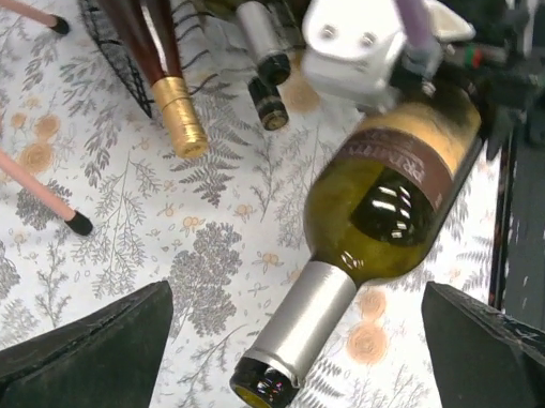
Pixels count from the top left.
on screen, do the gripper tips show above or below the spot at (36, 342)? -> above
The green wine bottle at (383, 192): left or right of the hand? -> right
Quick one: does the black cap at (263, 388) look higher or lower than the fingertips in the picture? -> lower
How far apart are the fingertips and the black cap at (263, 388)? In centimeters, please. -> about 5.8 cm
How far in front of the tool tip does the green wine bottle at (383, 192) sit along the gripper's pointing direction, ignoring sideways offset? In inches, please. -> about 3.2 in
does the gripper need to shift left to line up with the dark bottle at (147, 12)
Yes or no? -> yes
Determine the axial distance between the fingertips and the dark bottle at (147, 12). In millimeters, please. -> about 316 mm
